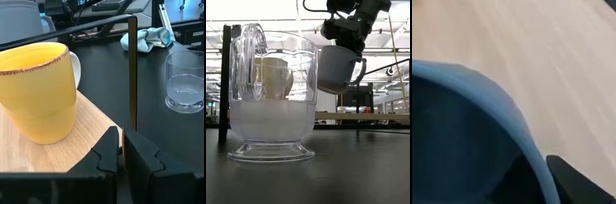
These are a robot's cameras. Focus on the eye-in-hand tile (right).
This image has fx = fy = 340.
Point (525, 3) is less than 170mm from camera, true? nope
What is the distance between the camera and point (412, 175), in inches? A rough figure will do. approx. 6in
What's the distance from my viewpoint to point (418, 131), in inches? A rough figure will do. approx. 6in
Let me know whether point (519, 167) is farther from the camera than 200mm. nope
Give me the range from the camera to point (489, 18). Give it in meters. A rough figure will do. approx. 0.22m
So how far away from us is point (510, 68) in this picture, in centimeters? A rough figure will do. approx. 22cm
